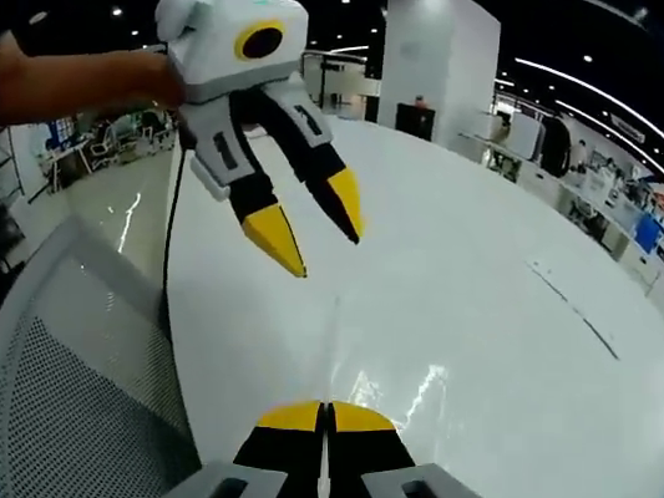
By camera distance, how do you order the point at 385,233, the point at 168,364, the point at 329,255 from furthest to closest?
the point at 385,233, the point at 329,255, the point at 168,364

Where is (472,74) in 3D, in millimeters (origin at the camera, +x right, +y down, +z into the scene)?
(1373, -1759, 1899)

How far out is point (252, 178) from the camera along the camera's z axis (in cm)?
14.8

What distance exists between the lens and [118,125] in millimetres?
3357

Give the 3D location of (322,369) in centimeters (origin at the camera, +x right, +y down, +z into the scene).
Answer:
(-0.9, 11.4, 23.2)

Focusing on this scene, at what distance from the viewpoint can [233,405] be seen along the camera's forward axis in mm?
191

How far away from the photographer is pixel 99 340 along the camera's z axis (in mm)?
176

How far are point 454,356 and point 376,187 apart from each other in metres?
0.451

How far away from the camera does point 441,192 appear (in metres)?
0.644

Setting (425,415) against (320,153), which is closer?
(320,153)

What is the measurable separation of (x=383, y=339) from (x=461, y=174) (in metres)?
0.774

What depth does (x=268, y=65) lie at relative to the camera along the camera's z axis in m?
0.132

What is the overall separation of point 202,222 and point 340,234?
250 mm

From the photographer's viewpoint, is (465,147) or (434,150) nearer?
(434,150)

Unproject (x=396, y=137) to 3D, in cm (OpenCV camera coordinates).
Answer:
(32.5, -56.7, 122.3)

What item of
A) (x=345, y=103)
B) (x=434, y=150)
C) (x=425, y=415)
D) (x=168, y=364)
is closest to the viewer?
(x=425, y=415)

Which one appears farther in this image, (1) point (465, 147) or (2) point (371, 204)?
(1) point (465, 147)

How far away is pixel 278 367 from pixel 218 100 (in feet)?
0.751

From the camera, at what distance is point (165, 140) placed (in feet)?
12.928

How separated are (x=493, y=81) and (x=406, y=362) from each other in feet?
10.294

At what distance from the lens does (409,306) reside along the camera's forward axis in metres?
0.308

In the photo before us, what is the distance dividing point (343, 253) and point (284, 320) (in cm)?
14.6

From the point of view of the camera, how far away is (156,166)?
11.130ft
